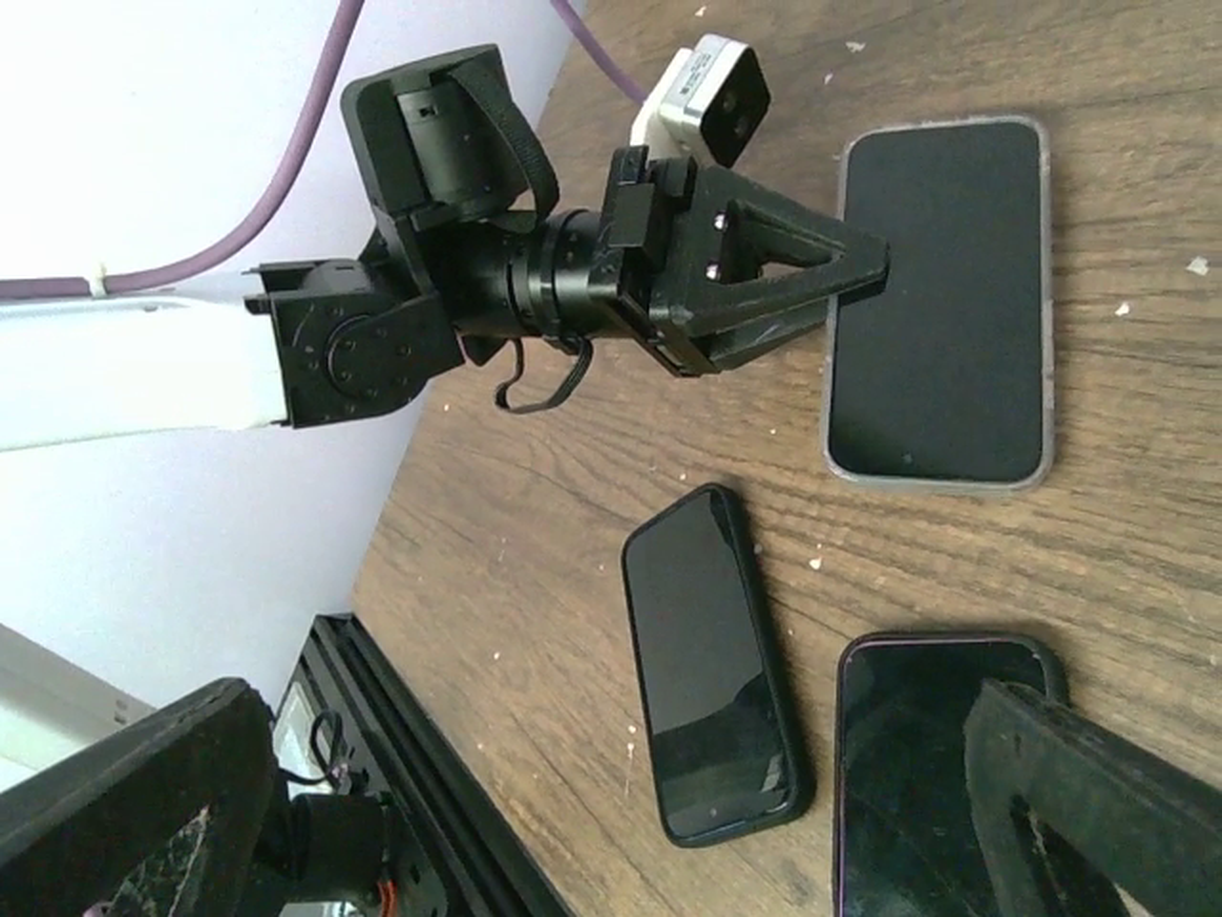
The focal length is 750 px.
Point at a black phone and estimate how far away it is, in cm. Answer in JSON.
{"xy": [732, 765], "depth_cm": 30.1}
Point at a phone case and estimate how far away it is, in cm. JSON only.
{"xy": [799, 797], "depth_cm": 27.6}
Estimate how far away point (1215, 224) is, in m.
0.235
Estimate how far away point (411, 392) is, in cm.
33.4
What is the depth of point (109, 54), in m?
0.579
